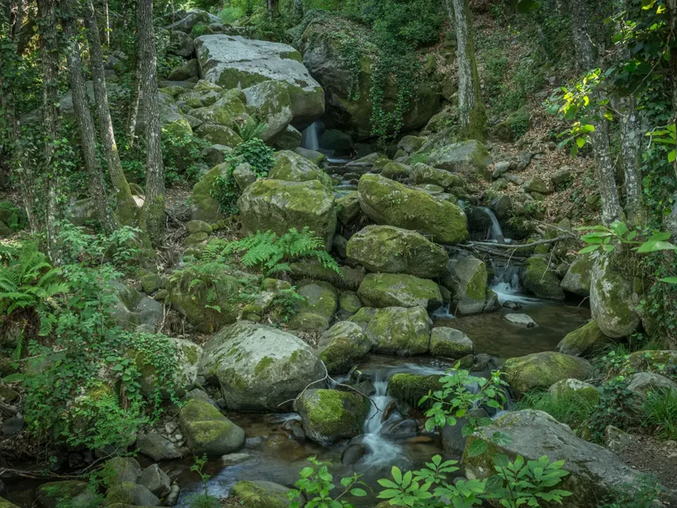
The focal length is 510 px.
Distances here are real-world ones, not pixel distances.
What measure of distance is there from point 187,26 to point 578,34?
1709cm

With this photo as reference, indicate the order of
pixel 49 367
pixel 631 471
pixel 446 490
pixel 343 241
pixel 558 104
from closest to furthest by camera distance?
pixel 446 490 → pixel 558 104 → pixel 631 471 → pixel 49 367 → pixel 343 241

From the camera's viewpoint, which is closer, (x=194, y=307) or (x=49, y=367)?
(x=49, y=367)

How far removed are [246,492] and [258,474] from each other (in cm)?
97

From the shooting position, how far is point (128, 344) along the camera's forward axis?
696 cm

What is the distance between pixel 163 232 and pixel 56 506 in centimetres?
656

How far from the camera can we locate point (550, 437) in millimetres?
5011

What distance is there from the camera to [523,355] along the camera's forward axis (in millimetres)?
8642

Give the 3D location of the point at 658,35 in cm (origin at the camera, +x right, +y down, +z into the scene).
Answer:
(170, -116, 270)

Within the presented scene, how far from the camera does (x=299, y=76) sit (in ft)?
61.1

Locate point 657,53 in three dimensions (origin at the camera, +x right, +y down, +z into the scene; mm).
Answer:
(1690, -1064, 2697)

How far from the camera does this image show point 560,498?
2.51 meters

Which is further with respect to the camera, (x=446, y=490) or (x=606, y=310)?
(x=606, y=310)

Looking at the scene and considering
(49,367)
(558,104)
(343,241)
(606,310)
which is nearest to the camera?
(558,104)

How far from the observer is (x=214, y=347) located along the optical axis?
7.94 metres

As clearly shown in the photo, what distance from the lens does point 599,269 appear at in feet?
27.0

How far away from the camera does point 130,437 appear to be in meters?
6.21

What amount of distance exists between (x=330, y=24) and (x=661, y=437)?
20.7 meters

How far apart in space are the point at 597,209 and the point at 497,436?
34.9 ft

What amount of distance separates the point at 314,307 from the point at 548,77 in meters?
13.0

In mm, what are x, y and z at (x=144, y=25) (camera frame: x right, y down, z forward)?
(-3899, -4588, 10414)

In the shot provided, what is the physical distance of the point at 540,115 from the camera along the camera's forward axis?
16700mm

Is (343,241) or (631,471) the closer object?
(631,471)
